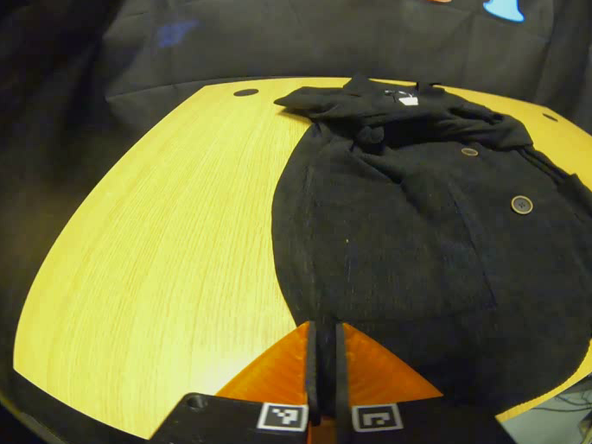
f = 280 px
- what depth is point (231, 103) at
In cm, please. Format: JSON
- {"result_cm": 45.6}
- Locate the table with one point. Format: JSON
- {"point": [166, 248]}
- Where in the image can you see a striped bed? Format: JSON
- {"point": null}
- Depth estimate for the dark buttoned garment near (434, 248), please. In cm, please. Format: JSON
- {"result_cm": 16.7}
